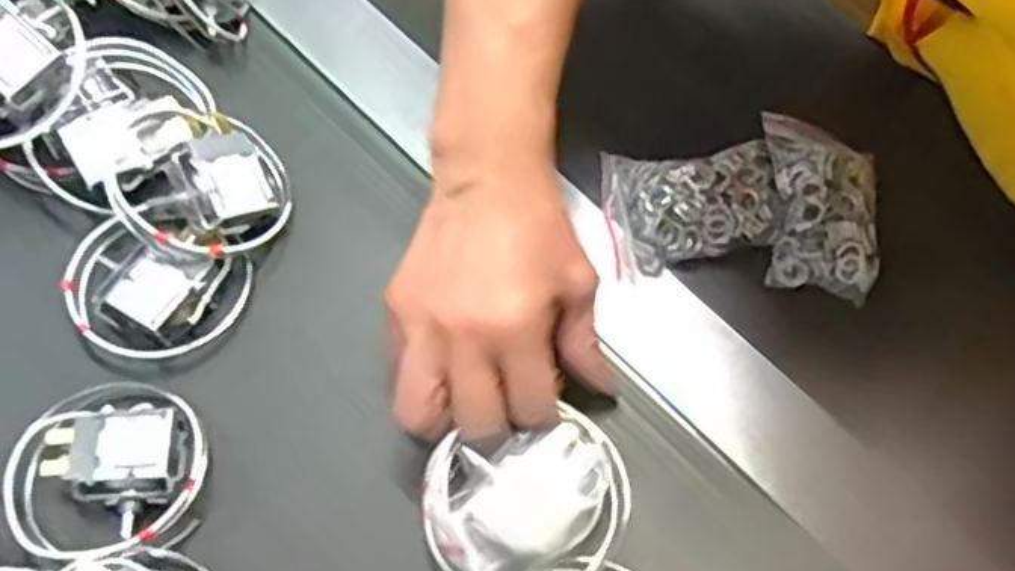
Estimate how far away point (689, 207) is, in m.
0.455
